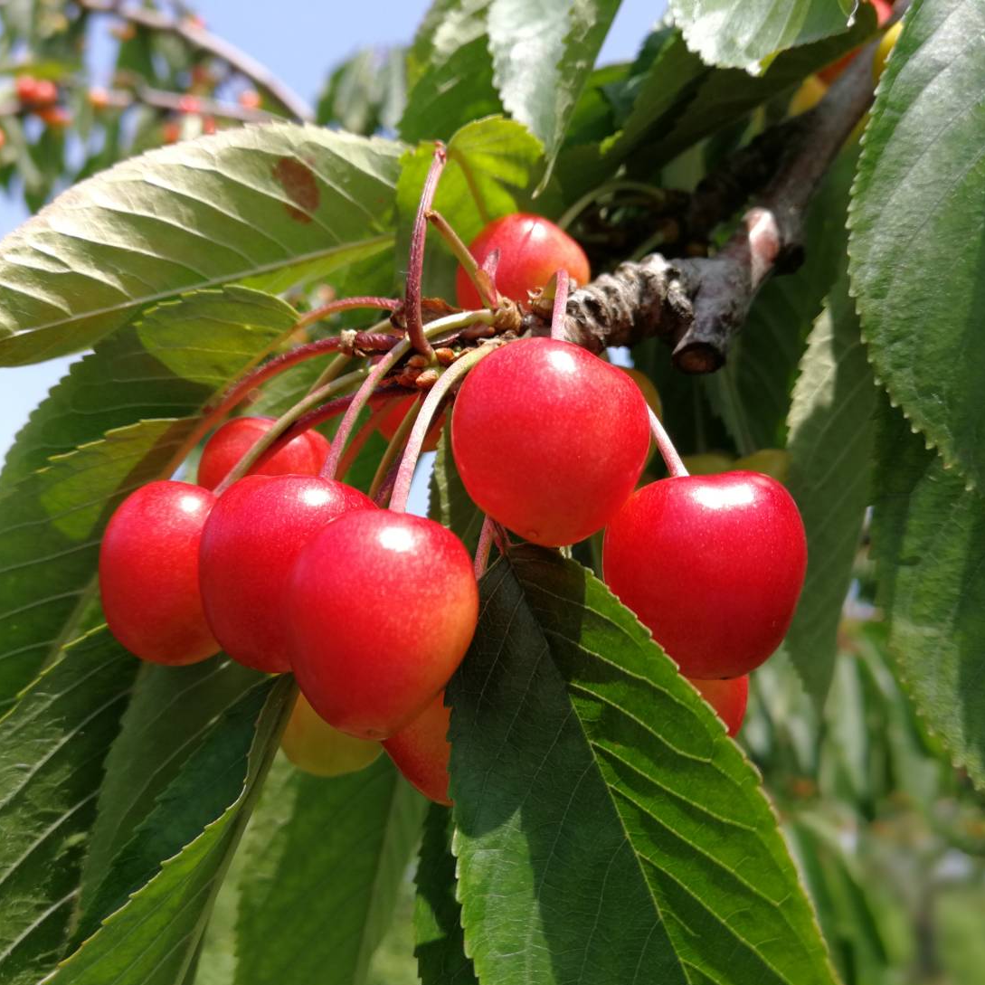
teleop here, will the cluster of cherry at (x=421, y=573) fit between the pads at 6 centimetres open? no
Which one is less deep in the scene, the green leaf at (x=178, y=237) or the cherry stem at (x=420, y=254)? cherry stem
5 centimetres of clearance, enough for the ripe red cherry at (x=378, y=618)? yes
